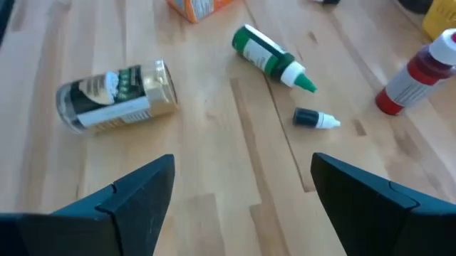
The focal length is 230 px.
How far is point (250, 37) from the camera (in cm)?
27.6
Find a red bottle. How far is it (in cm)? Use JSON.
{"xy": [413, 75], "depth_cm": 21.1}
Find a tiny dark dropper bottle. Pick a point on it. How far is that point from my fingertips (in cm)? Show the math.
Where the fingertips would meet: at (248, 165), depth ≈ 10.9 cm
Tiny dark dropper bottle: at (313, 119), depth ≈ 24.4 cm
Forward = object depth − fingertip depth = 24.4 − 10.9 = 13.5 cm
Right of the fingertips ≈ 8.2 cm
Down from the fingertips ≈ -2.6 cm
Total distance = √(forward² + right² + down²) = √(13.5² + 8.2² + (-2.6)²) = 16.0 cm
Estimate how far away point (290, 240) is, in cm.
20.9
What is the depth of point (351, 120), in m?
0.26
